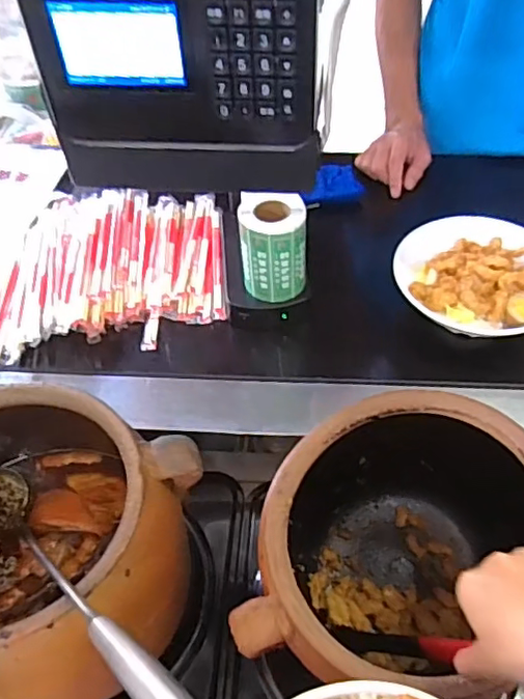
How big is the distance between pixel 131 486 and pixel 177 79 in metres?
0.371

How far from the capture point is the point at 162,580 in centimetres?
52.3

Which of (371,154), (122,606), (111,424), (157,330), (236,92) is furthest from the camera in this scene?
(371,154)

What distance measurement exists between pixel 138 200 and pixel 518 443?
682 mm

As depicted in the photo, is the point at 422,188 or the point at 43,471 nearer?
the point at 43,471

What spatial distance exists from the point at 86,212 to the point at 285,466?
1.896 feet

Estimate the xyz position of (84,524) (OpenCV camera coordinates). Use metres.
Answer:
(-0.174, 0.175, 0.592)

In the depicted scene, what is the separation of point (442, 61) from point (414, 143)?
12.9 cm

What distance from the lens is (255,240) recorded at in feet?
2.338

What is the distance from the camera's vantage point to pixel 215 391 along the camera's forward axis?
0.727 metres

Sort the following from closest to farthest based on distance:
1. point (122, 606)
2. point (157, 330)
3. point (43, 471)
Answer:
1. point (122, 606)
2. point (43, 471)
3. point (157, 330)

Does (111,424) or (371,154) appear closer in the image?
(111,424)

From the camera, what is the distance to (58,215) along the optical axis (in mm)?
905

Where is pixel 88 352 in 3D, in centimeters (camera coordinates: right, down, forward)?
(-22.4, 0.9, 81.3)

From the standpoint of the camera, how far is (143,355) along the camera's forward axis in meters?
0.772

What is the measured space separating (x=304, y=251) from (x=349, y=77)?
0.501 metres

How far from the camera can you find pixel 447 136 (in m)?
1.022

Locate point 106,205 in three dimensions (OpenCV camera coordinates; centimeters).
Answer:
(-21.9, -19.6, 91.8)

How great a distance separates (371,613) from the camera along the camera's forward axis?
615 mm

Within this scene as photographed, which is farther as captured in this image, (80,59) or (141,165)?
(141,165)

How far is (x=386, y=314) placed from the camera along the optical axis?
1039 mm

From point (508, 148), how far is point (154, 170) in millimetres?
619

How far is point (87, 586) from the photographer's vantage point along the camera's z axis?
434 mm
